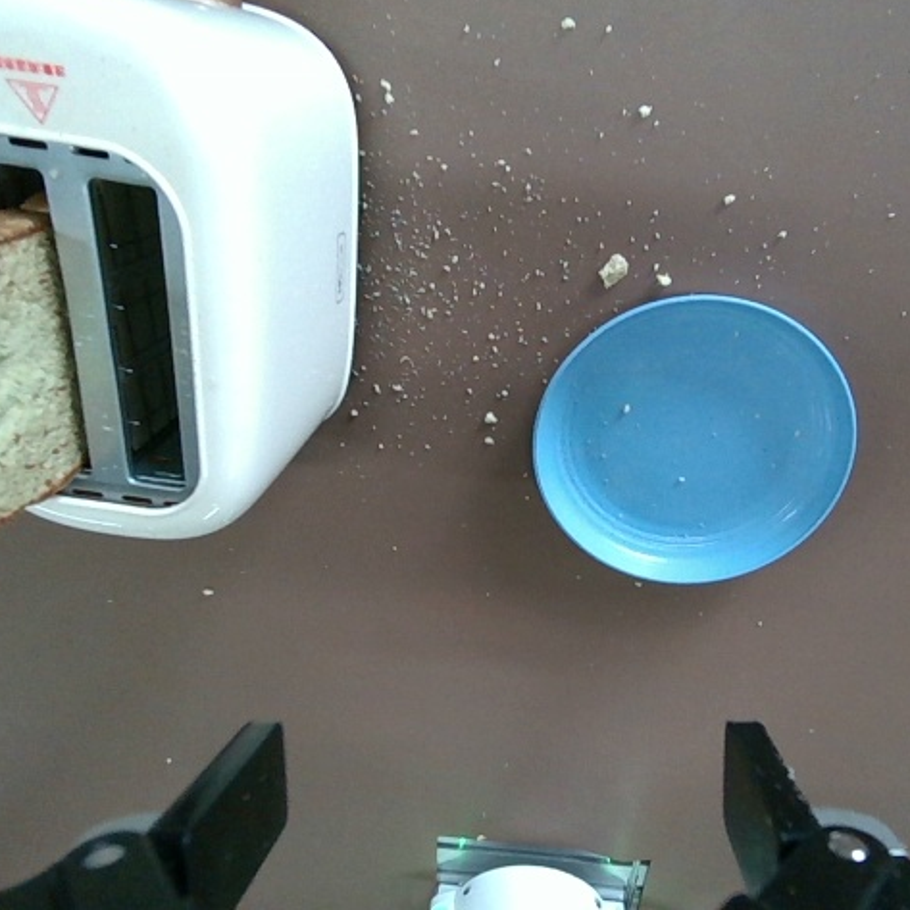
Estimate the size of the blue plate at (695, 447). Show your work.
Real size ≈ 19.6 cm
Edge pixels: (533, 438), (855, 438)
Apparent size = 855 − 533 = 322 px
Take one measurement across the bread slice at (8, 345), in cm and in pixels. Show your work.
Real size ≈ 11.7 cm
Edge pixels: (8, 210), (8, 518)
Apparent size = 518 − 210 = 308 px
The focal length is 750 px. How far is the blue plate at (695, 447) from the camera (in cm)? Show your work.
Distance from the camera = focal length × real size / apparent size = 750 × 19.6 / 322 = 45.7 cm
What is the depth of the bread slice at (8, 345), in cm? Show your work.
Distance from the camera = focal length × real size / apparent size = 750 × 11.7 / 308 = 28.5 cm
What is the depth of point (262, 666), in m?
0.58
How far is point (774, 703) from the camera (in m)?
0.58
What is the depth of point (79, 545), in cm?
53.8
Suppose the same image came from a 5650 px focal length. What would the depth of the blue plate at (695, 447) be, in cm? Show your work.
Distance from the camera = focal length × real size / apparent size = 5650 × 19.6 / 322 = 343.9 cm
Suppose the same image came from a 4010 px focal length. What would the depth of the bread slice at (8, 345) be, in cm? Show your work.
Distance from the camera = focal length × real size / apparent size = 4010 × 11.7 / 308 = 152.3 cm
